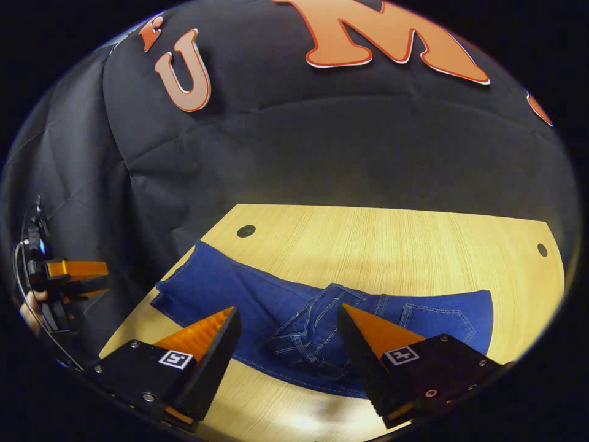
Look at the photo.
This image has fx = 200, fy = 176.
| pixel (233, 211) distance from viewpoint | 632 millimetres |
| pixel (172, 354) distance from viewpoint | 59 millimetres |
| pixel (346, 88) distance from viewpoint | 283 millimetres |
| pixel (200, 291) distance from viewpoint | 342 millimetres |
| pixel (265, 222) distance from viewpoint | 538 millimetres |
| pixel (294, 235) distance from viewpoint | 465 millimetres |
